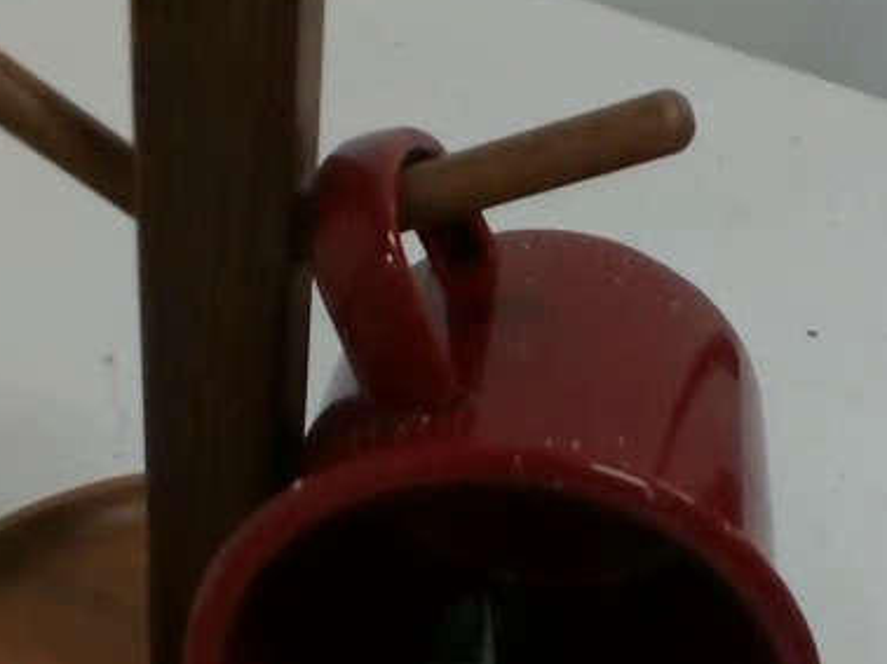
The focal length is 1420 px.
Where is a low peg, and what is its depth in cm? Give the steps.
Position in the image: (552, 144)
Edge pixels: (401, 202), (694, 117)
Size in the image = √((694 − 401)² + (202 − 117)²) = 305 px
Physical size ≈ 4.5 cm
Depth = focal length × physical size / size in the image = 1420 × 4.5 / 305 = 21.0 cm
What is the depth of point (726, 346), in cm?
25.4
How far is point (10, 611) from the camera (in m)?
0.306
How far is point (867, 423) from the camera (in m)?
0.449
